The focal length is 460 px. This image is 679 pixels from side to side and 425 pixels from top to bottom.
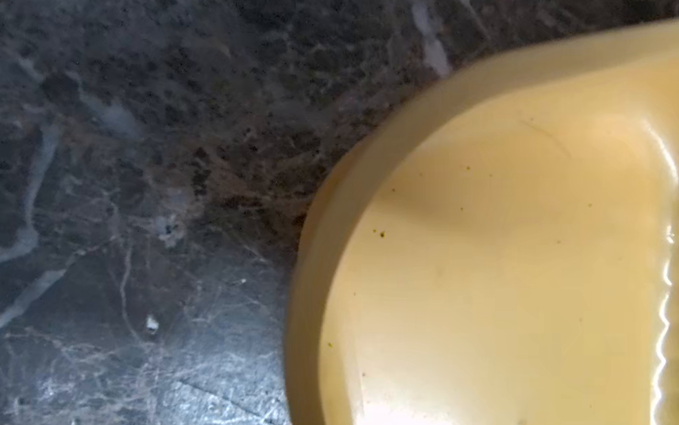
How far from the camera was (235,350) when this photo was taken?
140mm

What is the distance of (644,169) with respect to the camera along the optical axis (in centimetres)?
15.7

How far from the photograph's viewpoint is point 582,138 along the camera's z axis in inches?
5.94

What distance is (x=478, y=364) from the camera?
15.7 cm

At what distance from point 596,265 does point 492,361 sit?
50 mm

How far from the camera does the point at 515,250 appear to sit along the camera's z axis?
153 millimetres

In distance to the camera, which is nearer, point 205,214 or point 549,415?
point 205,214

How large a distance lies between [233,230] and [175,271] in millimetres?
19

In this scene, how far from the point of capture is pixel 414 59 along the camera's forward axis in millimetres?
139

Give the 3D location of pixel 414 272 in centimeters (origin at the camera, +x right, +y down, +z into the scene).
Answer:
(2.4, 1.8, 14.6)

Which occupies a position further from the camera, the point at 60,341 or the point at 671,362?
the point at 671,362

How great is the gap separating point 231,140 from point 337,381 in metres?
0.076

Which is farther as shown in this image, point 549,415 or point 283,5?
point 549,415

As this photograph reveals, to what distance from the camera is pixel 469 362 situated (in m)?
0.156

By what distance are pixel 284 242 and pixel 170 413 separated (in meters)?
0.060

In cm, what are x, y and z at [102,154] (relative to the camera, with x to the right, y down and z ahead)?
(-5.9, -1.3, 12.6)

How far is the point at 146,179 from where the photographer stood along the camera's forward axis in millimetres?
128

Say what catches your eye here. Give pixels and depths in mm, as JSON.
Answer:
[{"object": "dark brown marble table", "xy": [11, 156], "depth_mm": 121}, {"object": "yellow rounded-corner plastic tray", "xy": [317, 326], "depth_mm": 76}]
